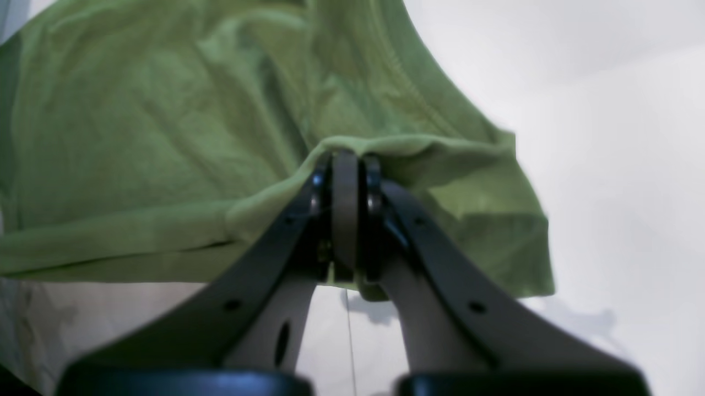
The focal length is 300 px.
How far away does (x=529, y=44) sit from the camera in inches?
8.59

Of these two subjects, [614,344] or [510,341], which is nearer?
[510,341]

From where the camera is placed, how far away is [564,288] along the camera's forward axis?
224 millimetres

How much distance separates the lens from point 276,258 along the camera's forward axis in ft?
0.231

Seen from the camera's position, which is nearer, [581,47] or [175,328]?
[175,328]

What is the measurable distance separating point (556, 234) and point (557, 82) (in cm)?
11.0

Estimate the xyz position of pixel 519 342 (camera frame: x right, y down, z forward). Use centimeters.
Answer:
(2.8, 2.4, 5.0)

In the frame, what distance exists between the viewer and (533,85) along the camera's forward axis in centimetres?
21.9

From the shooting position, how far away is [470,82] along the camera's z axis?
233 mm

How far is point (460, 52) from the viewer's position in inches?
9.20

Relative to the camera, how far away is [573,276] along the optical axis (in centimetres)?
22.3

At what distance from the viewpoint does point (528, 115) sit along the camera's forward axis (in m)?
0.221

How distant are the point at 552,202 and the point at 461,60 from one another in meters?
0.128

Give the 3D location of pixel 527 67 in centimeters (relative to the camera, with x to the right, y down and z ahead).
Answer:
(12.7, -9.6, 21.9)

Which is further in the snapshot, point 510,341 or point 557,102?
point 557,102

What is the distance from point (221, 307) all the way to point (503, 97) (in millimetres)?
238

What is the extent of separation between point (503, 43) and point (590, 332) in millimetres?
224
